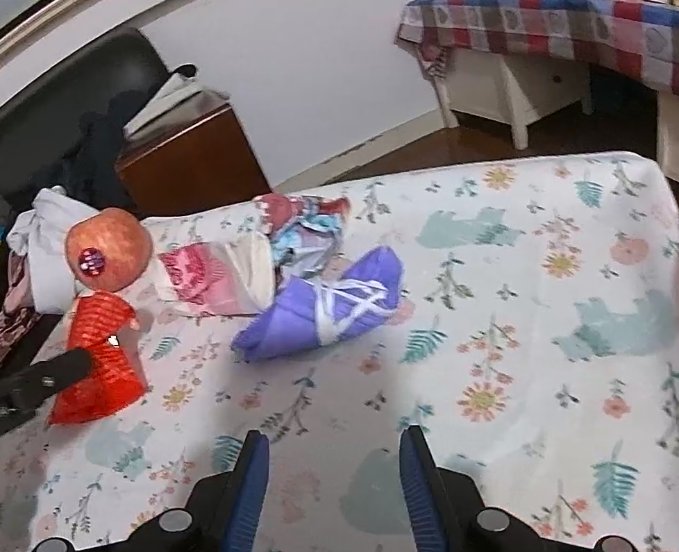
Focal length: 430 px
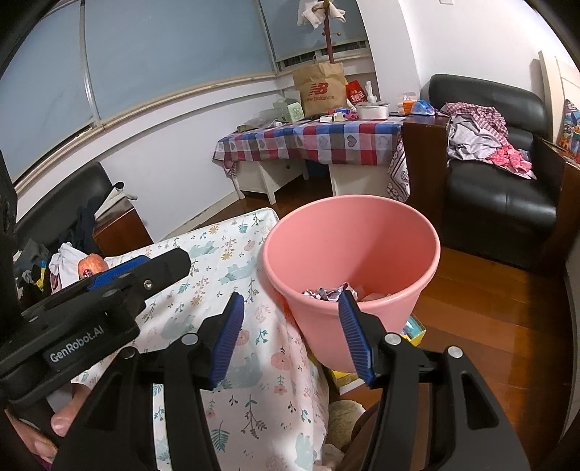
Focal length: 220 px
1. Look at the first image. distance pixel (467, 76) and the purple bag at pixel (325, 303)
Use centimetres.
139.3 centimeters.
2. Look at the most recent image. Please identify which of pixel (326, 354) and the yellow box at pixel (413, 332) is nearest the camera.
Pixel (326, 354).
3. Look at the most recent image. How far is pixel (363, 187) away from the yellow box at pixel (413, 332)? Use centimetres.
86.0 centimeters.
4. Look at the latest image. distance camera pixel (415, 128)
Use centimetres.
65.7 centimeters.
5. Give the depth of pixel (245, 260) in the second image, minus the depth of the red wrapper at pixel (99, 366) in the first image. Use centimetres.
10.7 centimeters.
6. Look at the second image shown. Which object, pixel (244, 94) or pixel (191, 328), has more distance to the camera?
Pixel (244, 94).
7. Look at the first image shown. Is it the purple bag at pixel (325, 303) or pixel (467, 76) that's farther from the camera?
Pixel (467, 76).
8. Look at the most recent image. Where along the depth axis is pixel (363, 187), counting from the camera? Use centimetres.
108.3 centimeters.
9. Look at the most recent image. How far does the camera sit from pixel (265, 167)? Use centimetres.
145.3 centimeters.
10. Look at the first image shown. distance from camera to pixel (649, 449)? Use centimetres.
12.3 centimeters.
